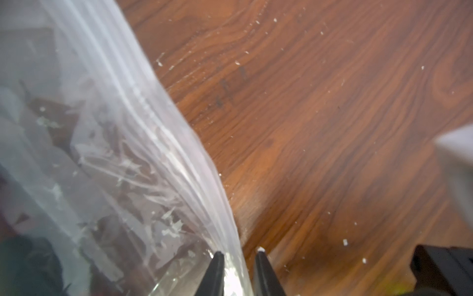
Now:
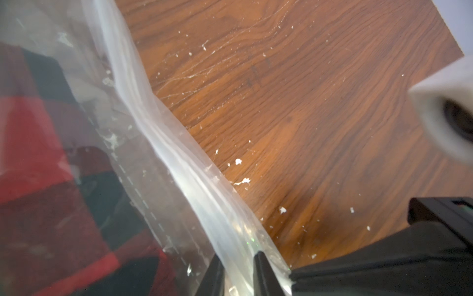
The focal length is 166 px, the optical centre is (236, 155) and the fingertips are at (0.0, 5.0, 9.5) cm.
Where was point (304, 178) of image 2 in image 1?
[287, 212]
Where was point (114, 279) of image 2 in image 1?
out of view
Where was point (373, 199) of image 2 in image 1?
[372, 227]
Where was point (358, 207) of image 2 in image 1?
[352, 238]
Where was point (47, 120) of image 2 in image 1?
out of view
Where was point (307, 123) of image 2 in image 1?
[292, 145]
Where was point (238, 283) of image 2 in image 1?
out of view
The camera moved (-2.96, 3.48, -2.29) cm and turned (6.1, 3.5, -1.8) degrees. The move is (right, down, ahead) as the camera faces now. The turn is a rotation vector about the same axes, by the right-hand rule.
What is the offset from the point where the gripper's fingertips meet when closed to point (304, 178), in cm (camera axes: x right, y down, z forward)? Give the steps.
In image 1: (287, 212)
Lens distortion: small
Corrected for the turn = (287, 212) rotated by (-6.1, -3.5, 1.8) degrees = (276, 233)
Parallax in y = 233 − 178 = 55 px
Pixels from centre = 233 − 155 = 78 px
Depth = (focal length × move down − pixels from centre × move ahead) ÷ parallax = (166 × 3.48 − 78 × (-2.29)) ÷ 55 = (577.68 − (-178.62)) ÷ 55 = 756.3 ÷ 55 = 13.8 cm
Right of the camera = (x − centre x) × depth ÷ focal length = (304 − 236) × 13.8 ÷ 166 = 5.7 cm
Down from the camera = (y − centre y) × depth ÷ focal length = (178 − 155) × 13.8 ÷ 166 = 1.9 cm
Offset = (right, down, depth) − fingertips = (5.7, 1.9, 13.8) − (0.0, 5.0, 9.5) = (5.7, -3.1, 4.3) cm
If I closed now, would that point be between the fingertips? no
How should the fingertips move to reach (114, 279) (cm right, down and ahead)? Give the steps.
In image 1: out of view, so can't triangulate
Estimated depth ≈ 9.2 cm
Right of the camera ≈ -6.8 cm
Down from the camera ≈ 6.5 cm
Offset = (right, down, depth) − fingertips = (-6.8, 6.5, 9.2) − (0.0, 5.0, 9.5) = (-6.8, 1.5, -0.3) cm
If I closed now, would that point be between the fingertips? no
